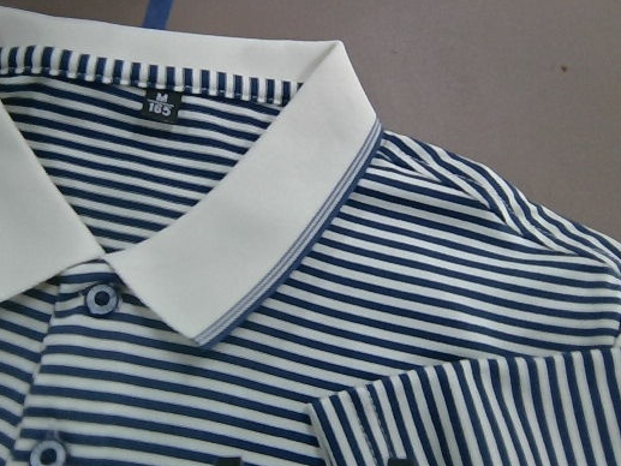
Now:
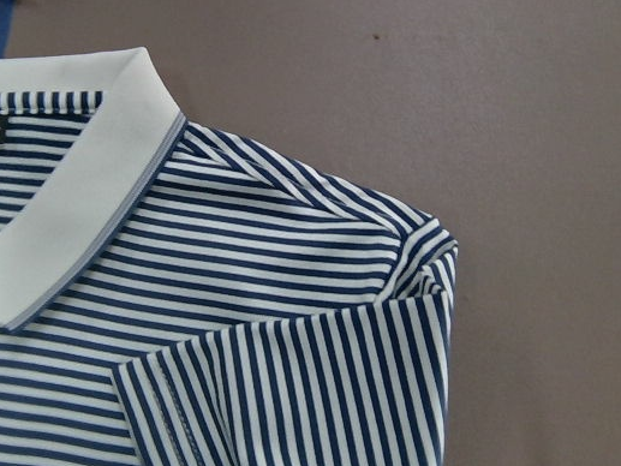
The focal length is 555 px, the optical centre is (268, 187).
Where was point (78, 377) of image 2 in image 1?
[270, 412]
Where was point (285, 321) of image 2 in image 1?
[519, 360]
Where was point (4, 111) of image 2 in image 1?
[178, 87]
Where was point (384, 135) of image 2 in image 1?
[586, 168]
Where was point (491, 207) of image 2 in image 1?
out of view
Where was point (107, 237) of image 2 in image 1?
[304, 246]
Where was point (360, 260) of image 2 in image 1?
[583, 298]
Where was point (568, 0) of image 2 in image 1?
out of view
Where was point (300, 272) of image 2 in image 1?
[517, 306]
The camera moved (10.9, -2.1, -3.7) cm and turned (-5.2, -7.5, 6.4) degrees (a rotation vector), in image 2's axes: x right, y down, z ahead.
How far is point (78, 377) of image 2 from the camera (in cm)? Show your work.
Same point in image 1: (270, 412)
Lens distortion: small
Without the rotation = (270, 412) rotated by (5.2, 7.5, -6.4) degrees = (364, 352)
Shift in x = 364 - 78 = 286 px
Pixels from centre = 364 - 268 = 96 px
Depth = (focal length · move right - pixels from centre · move ahead) / shift = (555 · 10.9 - 96 · (-3.7)) / 286 = (6049.5 - (-355.2)) / 286 = 6404.7 / 286 = 22.4 cm
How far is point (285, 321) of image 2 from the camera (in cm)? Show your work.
Same point in image 1: (519, 360)
Lens distortion: small
Without the rotation = (519, 360) rotated by (5.2, 7.5, -6.4) degrees = (622, 282)
Shift in x = 622 - 285 = 337 px
Pixels from centre = 622 - 268 = 354 px
Depth = (focal length · move right - pixels from centre · move ahead) / shift = (555 · 10.9 - 354 · (-3.7)) / 337 = (6049.5 - (-1309.8)) / 337 = 7359.3 / 337 = 21.8 cm
